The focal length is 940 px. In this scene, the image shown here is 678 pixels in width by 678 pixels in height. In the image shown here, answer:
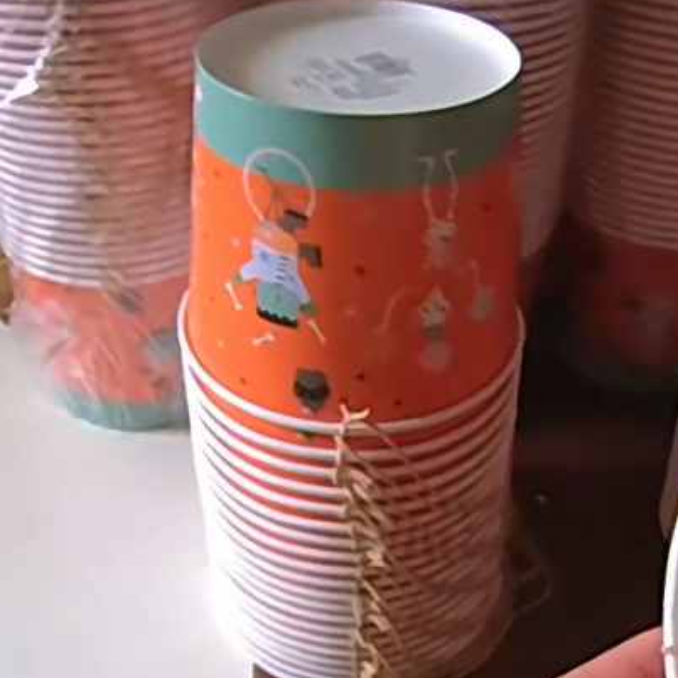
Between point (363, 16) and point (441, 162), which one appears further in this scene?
point (363, 16)

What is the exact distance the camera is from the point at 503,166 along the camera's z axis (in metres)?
0.371

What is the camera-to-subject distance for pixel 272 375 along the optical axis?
1.292ft

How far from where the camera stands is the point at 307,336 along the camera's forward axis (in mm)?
377

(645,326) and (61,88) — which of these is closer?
(61,88)

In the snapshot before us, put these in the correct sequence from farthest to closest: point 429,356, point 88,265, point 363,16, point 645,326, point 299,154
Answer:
point 645,326 → point 88,265 → point 363,16 → point 429,356 → point 299,154

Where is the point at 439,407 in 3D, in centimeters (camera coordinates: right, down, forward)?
(4.3, 2.9, 40.2)

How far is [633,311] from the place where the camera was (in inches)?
26.10

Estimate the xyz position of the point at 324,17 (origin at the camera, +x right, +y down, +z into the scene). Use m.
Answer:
(-0.006, -0.145, 0.420)

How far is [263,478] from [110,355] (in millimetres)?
222

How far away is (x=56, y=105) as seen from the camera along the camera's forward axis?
1.685 feet

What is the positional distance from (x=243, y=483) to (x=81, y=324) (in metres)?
0.209

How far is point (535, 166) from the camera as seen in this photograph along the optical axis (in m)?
0.562

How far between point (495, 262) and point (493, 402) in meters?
0.078

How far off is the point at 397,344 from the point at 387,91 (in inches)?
3.95

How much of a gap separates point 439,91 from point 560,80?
0.190m

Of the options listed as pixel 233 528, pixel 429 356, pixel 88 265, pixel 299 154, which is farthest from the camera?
pixel 88 265

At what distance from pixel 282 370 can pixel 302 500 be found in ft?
0.235

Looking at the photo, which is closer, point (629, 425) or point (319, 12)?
point (319, 12)

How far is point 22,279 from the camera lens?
606mm

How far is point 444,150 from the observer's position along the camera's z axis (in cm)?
34.2

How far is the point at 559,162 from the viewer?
57.1 centimetres

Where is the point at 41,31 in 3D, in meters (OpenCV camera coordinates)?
(-0.155, -0.160, 0.486)
